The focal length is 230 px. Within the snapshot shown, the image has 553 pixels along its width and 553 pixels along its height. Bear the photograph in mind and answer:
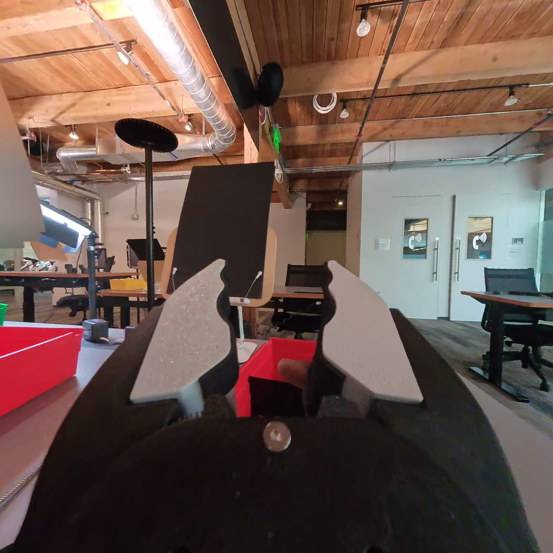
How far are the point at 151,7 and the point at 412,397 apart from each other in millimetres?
2499

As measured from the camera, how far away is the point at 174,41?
177.8 cm

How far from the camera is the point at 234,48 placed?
194.9 cm

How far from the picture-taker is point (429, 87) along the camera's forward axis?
318.8cm

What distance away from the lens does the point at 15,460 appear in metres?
0.29

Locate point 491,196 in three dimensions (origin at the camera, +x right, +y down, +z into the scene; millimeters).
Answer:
(3968, -1477, 4287)

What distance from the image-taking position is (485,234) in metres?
4.33

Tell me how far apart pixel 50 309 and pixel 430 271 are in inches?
265.39

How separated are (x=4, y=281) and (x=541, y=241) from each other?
7778 millimetres

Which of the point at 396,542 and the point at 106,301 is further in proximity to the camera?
the point at 106,301

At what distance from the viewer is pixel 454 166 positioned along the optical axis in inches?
170.83

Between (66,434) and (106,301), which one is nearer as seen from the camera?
(66,434)

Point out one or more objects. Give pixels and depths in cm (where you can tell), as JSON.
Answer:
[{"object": "white stand", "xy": [246, 349]}, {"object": "red bin", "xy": [36, 359], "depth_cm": 41.1}]

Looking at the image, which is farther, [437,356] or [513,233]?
[513,233]

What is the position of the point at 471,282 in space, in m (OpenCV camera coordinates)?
(3.692, 0.117, 4.383)

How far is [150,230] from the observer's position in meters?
1.72

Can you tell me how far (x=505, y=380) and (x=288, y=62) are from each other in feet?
13.40

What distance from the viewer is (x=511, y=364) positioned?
2369mm
